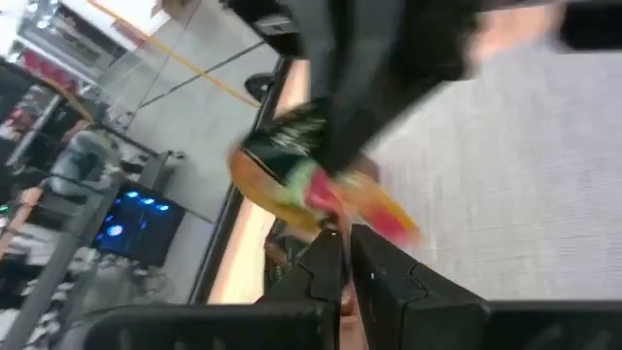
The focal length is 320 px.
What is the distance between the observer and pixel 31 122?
2131 mm

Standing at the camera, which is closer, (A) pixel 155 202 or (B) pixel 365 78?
(B) pixel 365 78

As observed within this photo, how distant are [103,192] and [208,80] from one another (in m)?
1.310

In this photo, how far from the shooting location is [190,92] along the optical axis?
2.938 m

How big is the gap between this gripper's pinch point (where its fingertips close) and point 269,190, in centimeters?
3.0

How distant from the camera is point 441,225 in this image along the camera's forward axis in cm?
24.7

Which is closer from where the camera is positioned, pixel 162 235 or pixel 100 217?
pixel 100 217

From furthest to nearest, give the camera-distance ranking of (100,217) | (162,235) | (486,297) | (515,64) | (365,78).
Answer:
1. (162,235)
2. (100,217)
3. (515,64)
4. (486,297)
5. (365,78)

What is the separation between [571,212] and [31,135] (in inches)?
111.38

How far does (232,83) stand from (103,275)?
66.99 inches

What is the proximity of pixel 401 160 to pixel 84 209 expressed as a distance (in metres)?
2.297

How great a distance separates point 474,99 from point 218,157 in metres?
2.039

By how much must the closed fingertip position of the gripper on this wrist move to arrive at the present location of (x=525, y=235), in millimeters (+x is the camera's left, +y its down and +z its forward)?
(-132, 20, 101)

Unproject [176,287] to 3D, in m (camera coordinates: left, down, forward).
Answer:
(0.812, 0.646, 1.853)

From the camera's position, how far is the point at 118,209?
6.751 ft

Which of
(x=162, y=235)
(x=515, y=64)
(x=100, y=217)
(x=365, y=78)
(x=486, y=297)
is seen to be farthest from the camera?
(x=162, y=235)

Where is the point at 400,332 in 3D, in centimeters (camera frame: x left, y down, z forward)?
(-1.7, 3.1, 6.2)

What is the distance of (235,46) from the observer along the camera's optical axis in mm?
2715

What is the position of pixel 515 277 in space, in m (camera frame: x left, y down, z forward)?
(-0.132, 0.065, 0.204)

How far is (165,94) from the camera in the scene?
3.363 m

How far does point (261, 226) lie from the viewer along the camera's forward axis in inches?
14.78

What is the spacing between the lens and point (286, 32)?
0.435ft

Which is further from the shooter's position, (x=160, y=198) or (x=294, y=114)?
(x=160, y=198)

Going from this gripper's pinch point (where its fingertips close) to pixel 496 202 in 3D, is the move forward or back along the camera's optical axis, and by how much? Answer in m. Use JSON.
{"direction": "forward", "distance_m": 0.120}

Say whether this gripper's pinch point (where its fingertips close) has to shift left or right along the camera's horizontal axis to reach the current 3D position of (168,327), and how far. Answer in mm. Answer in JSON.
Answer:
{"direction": "left", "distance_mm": 26}

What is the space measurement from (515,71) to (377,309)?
26.9 centimetres

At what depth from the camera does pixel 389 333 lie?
0.224ft
